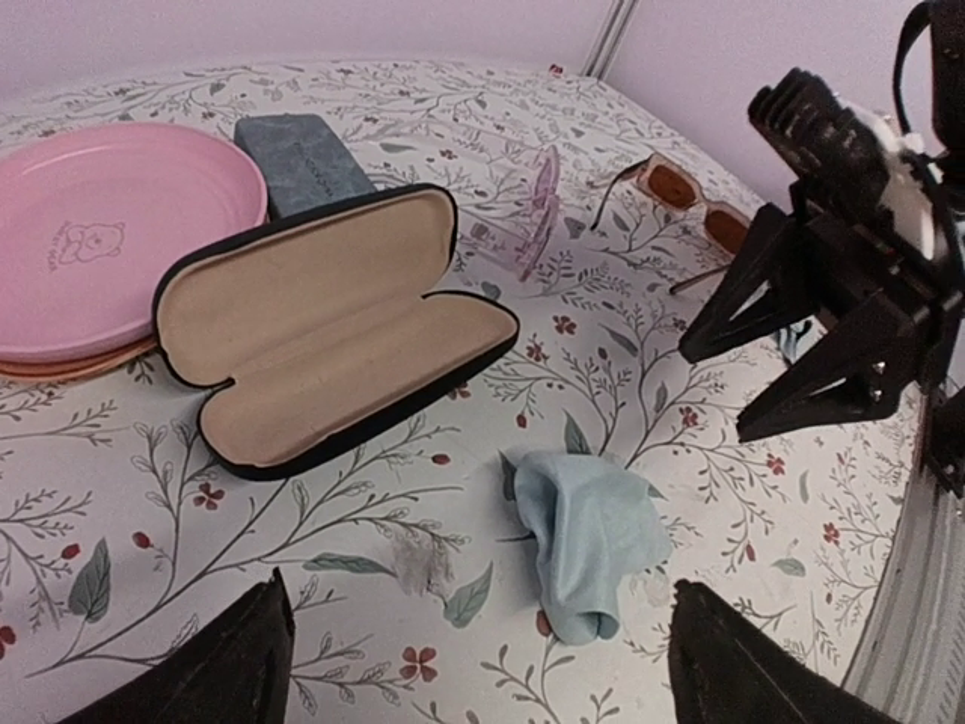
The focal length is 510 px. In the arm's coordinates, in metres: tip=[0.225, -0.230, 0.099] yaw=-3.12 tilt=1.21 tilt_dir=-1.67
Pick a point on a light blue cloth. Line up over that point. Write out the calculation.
Light blue cloth: at (591, 516)
Spot straight below the gripper: (396, 669)
Offset right in the picture ≈ 0.070 m
Offset up in the picture ≈ 0.061 m
Picture right, in the arm's axes = (cos(yaw), sin(yaw)) = (cos(-3.12), sin(-3.12)) = (-1.000, -0.022)
Picture up, in the arm's axes = (-sin(yaw), cos(yaw)) = (0.022, -1.000)
Move = offset right * picture right + offset up * picture up = 0.070 * (-1.000, -0.022) + 0.061 * (0.022, -1.000) = (-0.069, -0.063) m
Goal = tip + move = (0.225, -0.230) + (-0.069, -0.063) = (0.156, -0.293) m
Distance to move = sqrt((-0.069)^2 + (-0.063)^2) = 0.093 m
Lined up to begin with (within 0.02 m)? 0.093 >= 0.02, so no
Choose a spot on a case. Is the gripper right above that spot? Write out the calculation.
Case: at (306, 317)
Spot straight below the gripper: (396, 669)
Offset right in the picture ≈ -0.060 m
Offset up in the picture ≈ 0.142 m
Picture right, in the arm's axes = (cos(yaw), sin(yaw)) = (cos(-3.12), sin(-3.12)) = (-1.000, -0.022)
Picture up, in the arm's axes = (-sin(yaw), cos(yaw)) = (0.022, -1.000)
Move = offset right * picture right + offset up * picture up = -0.060 * (-1.000, -0.022) + 0.142 * (0.022, -1.000) = (0.063, -0.141) m
Goal = tip + move = (0.225, -0.230) + (0.063, -0.141) = (0.288, -0.371) m
Distance to move = sqrt(0.063^2 + (-0.141)^2) = 0.154 m
Lined up (within 0.02 m)? 0.154 >= 0.02, so no
